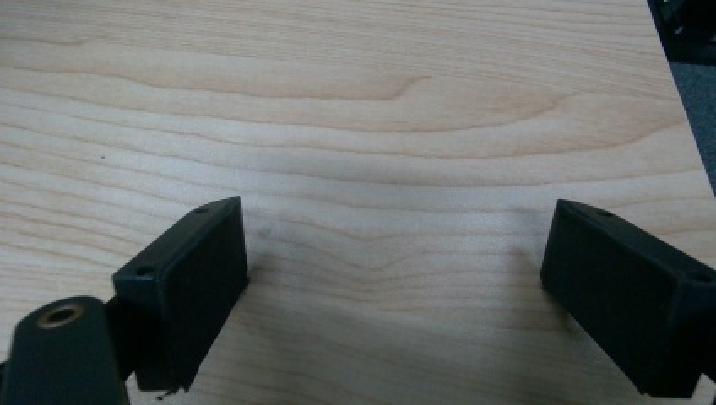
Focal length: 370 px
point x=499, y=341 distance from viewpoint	0.09 m.
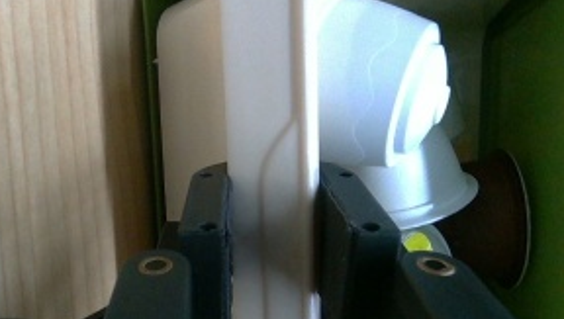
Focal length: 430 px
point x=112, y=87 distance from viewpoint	0.12 m.
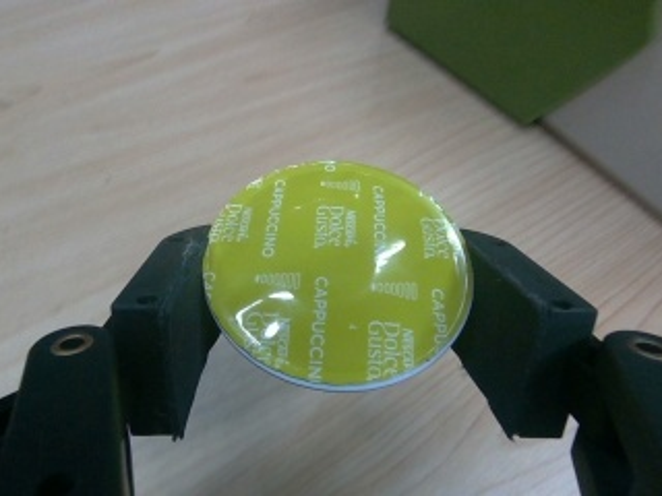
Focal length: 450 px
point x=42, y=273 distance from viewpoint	0.18 m.
